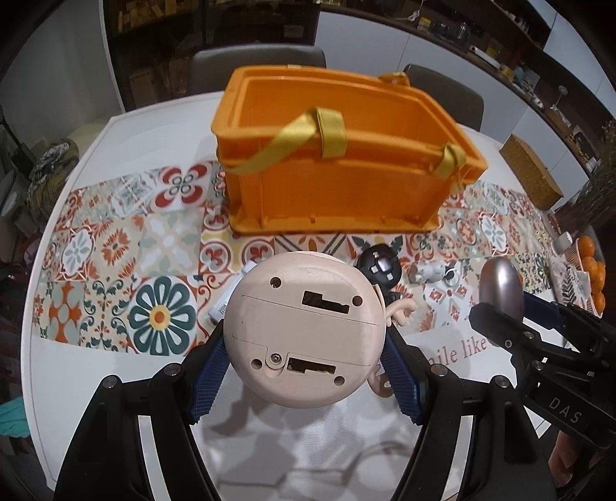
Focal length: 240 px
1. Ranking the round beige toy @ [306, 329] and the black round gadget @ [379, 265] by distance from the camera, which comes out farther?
The black round gadget
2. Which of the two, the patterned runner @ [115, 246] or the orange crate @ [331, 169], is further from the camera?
The patterned runner
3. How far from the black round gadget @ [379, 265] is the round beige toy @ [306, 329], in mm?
About 187 mm
